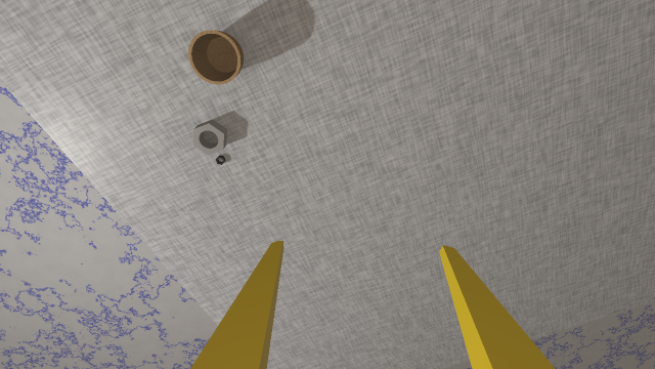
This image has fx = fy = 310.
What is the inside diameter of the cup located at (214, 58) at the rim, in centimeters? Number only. 4.0
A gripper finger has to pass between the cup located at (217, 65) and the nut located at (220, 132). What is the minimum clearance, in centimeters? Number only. 4.9
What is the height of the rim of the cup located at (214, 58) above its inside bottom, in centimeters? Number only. 3.7
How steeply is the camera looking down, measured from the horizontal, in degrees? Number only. 63
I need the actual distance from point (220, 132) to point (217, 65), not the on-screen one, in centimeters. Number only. 6.9
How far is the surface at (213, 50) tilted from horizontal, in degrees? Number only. 1
